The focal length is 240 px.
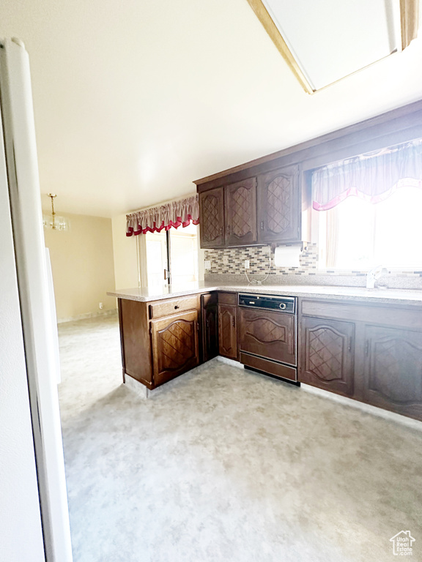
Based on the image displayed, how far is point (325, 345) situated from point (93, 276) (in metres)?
4.89

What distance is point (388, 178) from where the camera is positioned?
1964 mm

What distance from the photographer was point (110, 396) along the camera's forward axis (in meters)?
2.17

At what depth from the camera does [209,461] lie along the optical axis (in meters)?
1.42

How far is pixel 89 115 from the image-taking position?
5.94 ft

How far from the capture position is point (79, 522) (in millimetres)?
1096

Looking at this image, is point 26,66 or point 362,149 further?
point 362,149

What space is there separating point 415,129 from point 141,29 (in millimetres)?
1990

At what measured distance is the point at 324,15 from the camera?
1045mm

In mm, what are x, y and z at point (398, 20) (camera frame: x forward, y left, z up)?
(1087, -868, 1206)

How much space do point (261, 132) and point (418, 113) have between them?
1137mm

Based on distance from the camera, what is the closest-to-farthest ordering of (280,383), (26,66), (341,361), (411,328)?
(26,66)
(411,328)
(341,361)
(280,383)

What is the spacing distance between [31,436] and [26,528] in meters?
0.25

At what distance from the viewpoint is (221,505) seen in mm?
1160

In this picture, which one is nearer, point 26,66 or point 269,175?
point 26,66

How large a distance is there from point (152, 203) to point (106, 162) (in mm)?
1873

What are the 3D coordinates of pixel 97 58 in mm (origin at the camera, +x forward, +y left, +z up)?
(1293, 626, 1225)

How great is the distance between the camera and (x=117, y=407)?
6.58ft

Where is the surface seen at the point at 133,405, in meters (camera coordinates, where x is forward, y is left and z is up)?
(2.02, 0.66, -1.07)

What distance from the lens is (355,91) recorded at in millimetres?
1578

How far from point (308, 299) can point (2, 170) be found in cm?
205

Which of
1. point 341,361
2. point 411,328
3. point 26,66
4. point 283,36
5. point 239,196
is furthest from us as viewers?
point 239,196

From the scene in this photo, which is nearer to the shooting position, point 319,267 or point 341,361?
point 341,361
